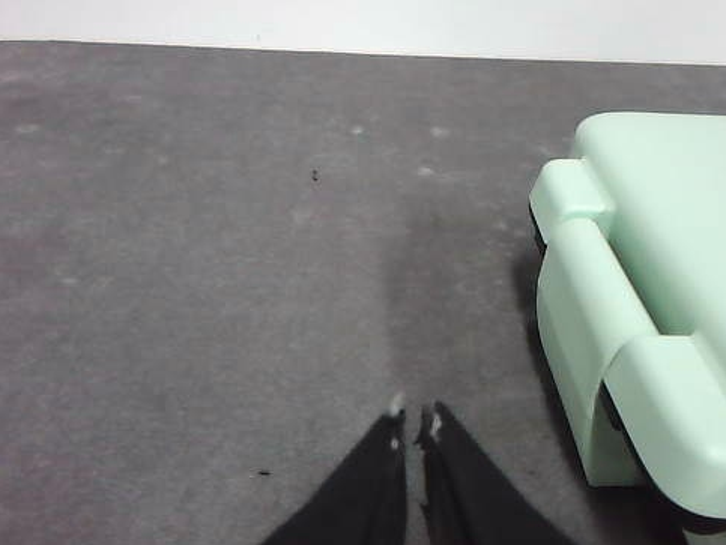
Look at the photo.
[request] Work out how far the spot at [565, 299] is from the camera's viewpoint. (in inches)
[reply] About 9.9 inches.
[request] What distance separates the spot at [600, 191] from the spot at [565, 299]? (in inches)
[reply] About 2.2 inches.
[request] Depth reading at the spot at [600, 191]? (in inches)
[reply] About 11.0 inches.
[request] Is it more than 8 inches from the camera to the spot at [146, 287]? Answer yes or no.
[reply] Yes.
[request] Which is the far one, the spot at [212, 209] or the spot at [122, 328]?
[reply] The spot at [212, 209].
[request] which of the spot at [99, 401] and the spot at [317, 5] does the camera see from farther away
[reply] The spot at [317, 5].
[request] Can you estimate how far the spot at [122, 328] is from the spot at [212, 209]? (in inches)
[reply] About 4.4 inches.
